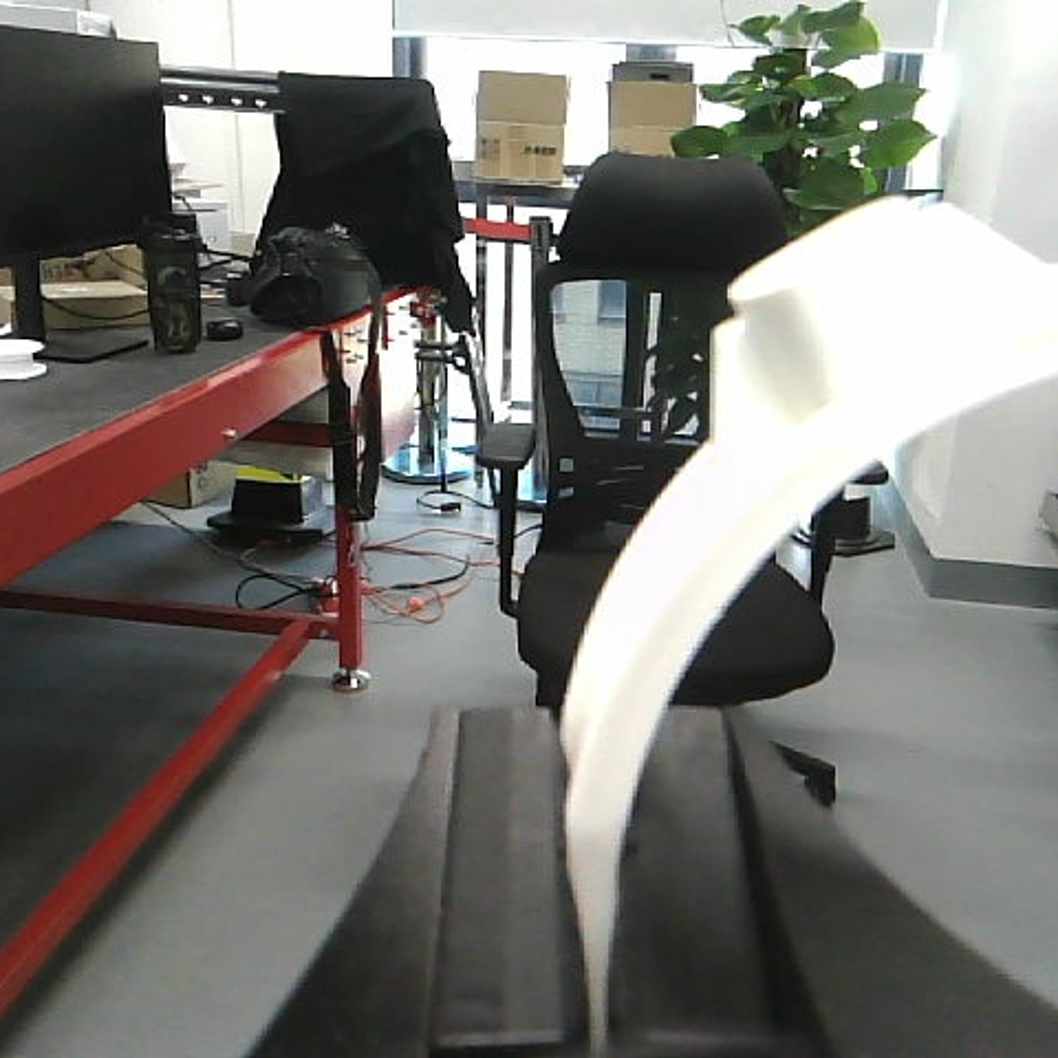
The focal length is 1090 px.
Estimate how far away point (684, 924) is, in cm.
8.0
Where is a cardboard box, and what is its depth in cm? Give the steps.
Pixel: (651, 111)
Edges: (611, 119), (695, 119)
Size in pixels = 695 - 611 = 84 px
True size ≈ 23.7 cm
Depth = focal length * true size / size in pixels = 1090 * 23.7 / 84 = 307.5 cm
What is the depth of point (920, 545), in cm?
297.9
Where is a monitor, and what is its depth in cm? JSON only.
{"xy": [45, 122], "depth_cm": 158.2}
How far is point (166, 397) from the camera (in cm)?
148.3
